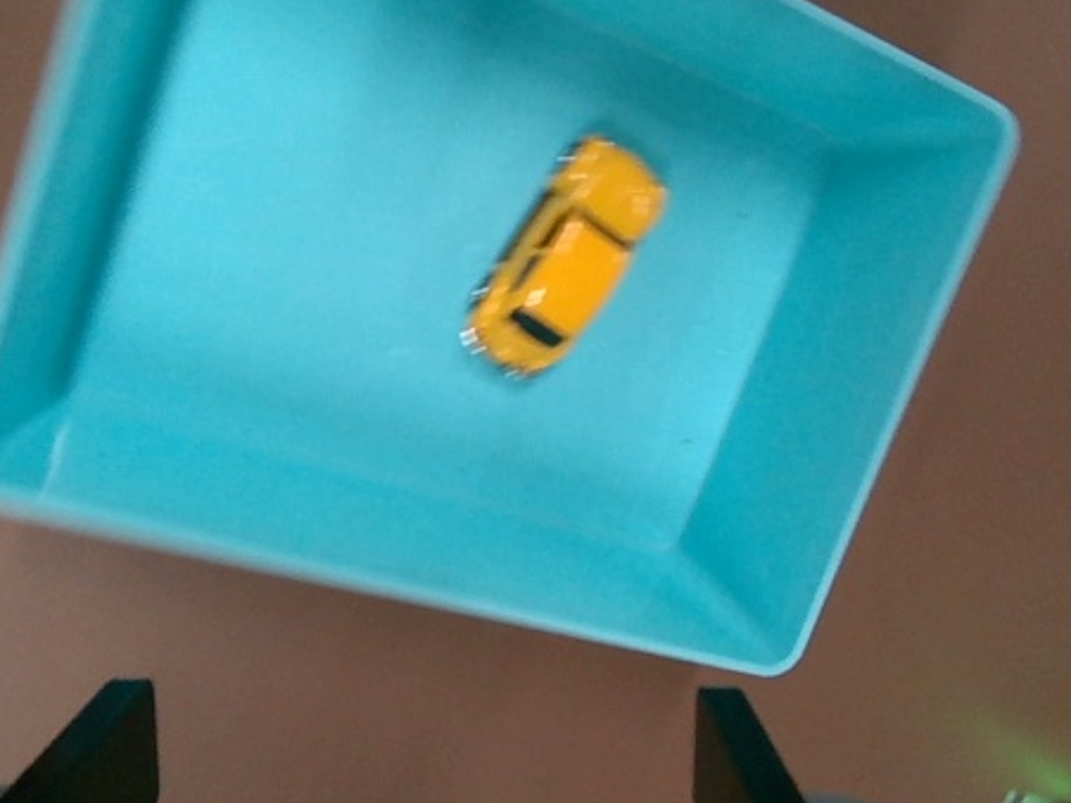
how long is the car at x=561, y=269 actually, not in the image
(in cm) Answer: It's 10.9 cm long.
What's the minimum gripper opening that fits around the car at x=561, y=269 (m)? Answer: I'd estimate 0.050 m.
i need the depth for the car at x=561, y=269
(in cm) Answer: 38.5 cm.
